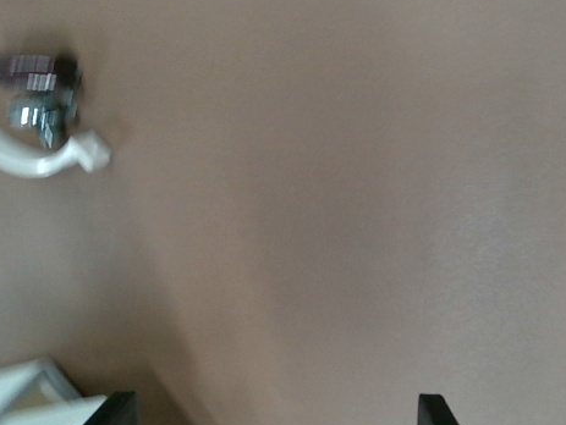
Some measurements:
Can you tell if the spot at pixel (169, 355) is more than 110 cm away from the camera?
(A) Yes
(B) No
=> (B)
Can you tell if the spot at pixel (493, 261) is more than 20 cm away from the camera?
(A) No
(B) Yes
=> (B)
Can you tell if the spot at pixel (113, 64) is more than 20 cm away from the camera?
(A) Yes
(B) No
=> (A)
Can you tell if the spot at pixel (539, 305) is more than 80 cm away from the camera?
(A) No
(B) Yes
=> (A)
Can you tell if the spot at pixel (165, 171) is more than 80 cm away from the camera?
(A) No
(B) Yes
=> (A)
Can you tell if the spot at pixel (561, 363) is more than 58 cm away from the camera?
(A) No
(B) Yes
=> (A)
